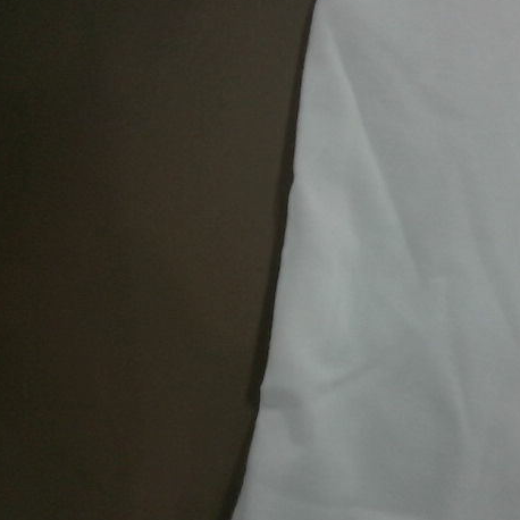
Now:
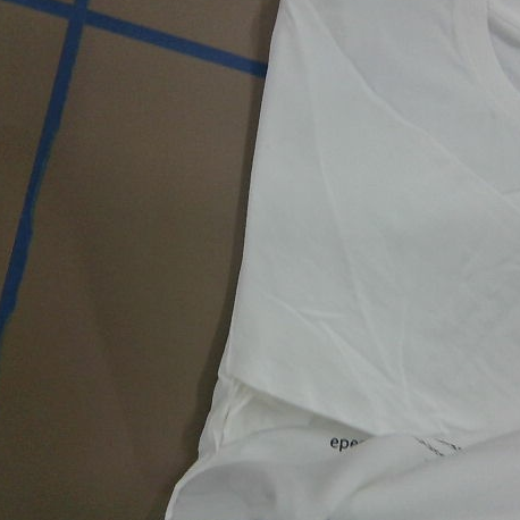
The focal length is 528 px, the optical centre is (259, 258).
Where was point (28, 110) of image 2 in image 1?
out of view
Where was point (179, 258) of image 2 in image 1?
out of view
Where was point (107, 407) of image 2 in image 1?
out of view
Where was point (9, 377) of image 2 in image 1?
out of view
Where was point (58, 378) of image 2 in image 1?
out of view
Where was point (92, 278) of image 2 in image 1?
out of view
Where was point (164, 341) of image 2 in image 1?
out of view
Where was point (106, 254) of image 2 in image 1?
out of view
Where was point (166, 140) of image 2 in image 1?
out of view
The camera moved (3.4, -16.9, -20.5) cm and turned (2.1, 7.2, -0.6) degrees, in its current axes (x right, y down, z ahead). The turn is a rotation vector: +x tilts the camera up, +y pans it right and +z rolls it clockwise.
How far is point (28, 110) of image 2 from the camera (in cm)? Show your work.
Same point in image 1: out of view, so can't triangulate
Estimated depth: about 33.4 cm
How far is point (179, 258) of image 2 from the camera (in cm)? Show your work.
Same point in image 1: out of view, so can't triangulate
Estimated depth: about 34.6 cm
